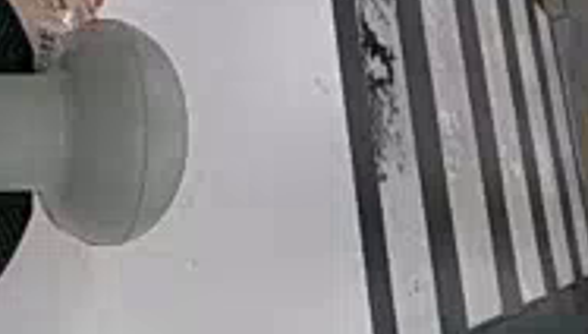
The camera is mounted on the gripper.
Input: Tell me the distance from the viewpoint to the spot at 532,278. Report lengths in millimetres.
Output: 4149 millimetres
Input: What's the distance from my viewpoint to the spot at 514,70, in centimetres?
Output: 466.8 centimetres
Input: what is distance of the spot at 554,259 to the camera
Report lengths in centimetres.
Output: 472.3 centimetres
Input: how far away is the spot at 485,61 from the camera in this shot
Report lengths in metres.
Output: 4.060 metres
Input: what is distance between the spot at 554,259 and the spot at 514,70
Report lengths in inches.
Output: 50.9 inches
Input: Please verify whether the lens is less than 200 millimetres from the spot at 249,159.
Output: No
